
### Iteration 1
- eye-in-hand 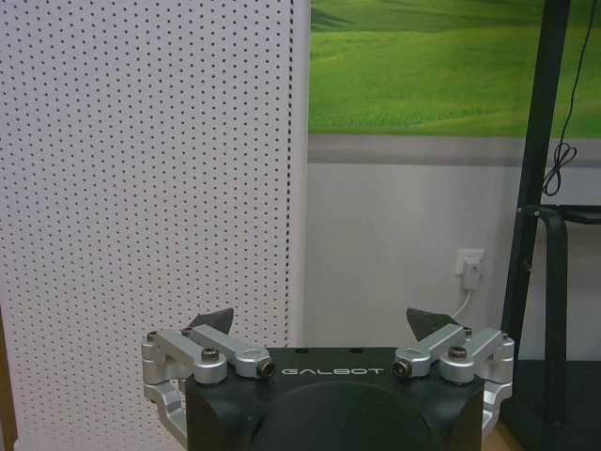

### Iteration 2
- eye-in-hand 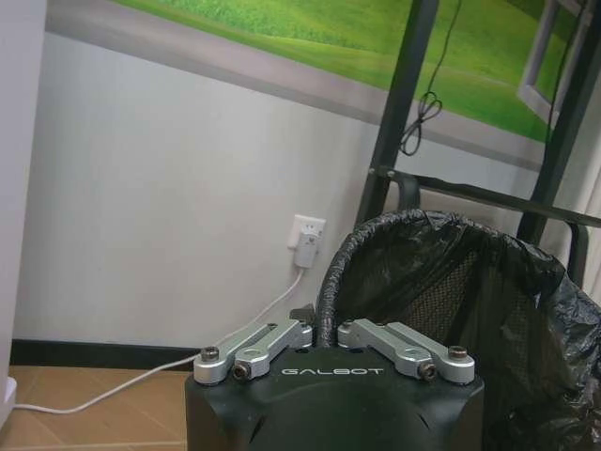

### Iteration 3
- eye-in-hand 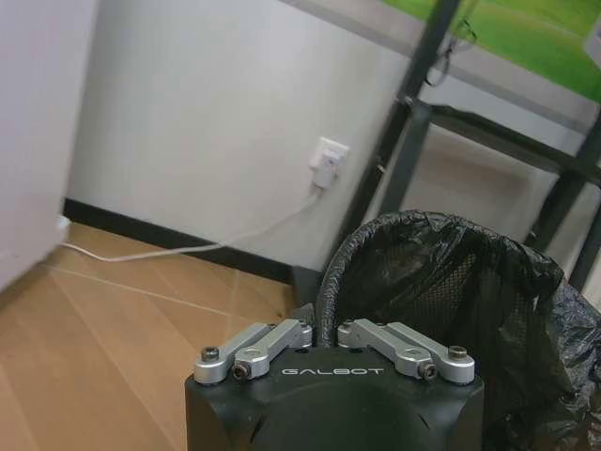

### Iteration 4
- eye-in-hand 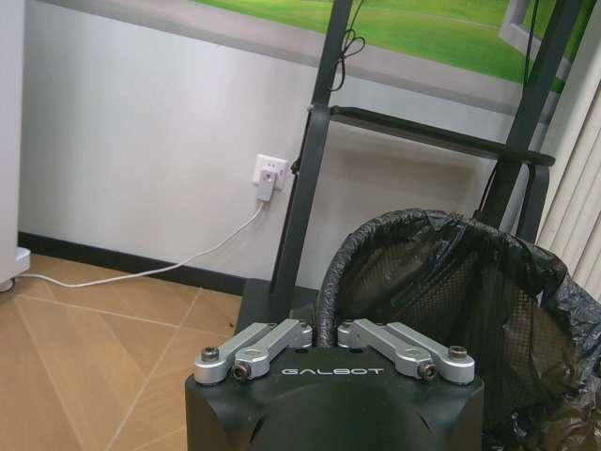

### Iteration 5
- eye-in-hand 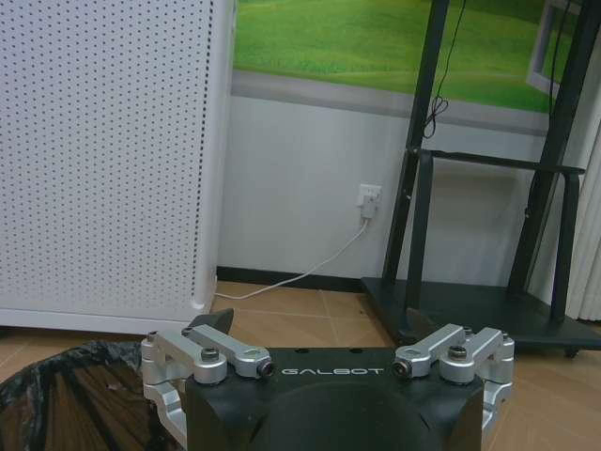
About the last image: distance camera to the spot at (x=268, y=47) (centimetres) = 124.7
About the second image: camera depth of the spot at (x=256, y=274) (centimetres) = 91.5
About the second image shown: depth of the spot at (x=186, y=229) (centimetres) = 83.9
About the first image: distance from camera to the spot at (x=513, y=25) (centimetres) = 102.5
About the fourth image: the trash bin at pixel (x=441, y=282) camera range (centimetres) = 25.9
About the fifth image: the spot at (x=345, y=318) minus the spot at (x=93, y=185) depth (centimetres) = 45.3
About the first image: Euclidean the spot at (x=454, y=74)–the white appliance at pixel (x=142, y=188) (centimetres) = 91.0
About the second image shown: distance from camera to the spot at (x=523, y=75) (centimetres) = 101.1
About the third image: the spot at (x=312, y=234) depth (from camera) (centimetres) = 106.2
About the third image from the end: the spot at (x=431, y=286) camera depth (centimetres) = 25.5
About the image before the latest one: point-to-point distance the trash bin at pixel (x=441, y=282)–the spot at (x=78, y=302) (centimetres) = 93.3
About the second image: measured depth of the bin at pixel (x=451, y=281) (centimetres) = 27.1
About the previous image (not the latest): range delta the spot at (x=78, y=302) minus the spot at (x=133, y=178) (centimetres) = -14.2
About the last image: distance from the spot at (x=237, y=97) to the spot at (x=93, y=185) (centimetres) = 63.6
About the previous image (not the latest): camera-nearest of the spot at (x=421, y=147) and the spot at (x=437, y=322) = spot at (x=437, y=322)
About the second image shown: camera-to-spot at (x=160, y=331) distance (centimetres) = 87.7
